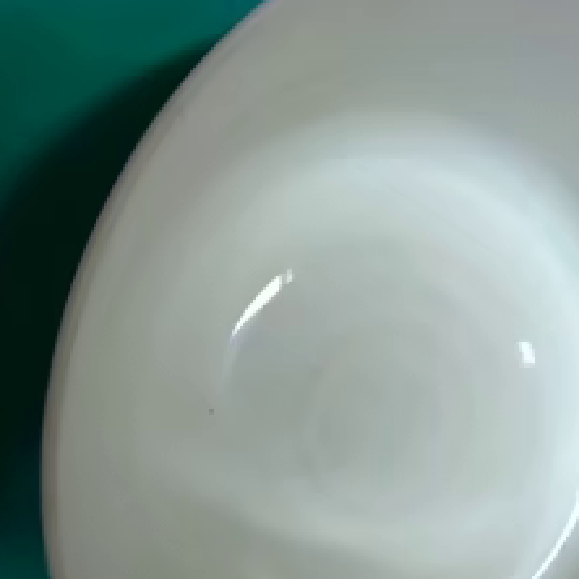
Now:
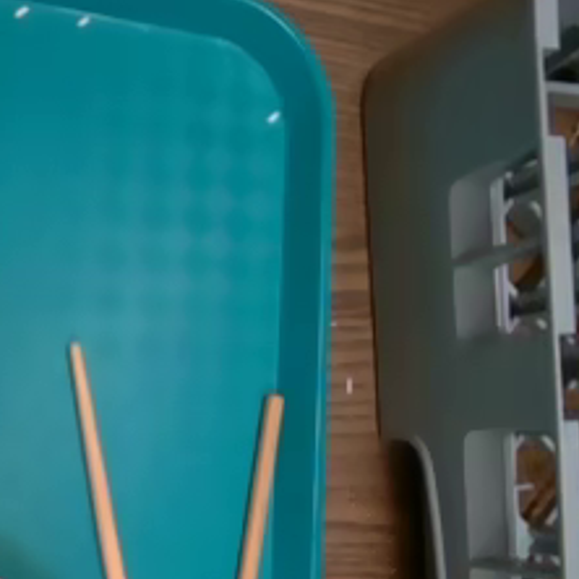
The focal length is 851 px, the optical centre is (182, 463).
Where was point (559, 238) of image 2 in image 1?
out of view
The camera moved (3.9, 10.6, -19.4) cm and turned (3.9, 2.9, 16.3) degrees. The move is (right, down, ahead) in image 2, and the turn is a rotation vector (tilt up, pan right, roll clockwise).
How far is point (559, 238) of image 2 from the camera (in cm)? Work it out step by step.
In image 1: out of view, so can't triangulate
Depth by eye ≈ 28.1 cm
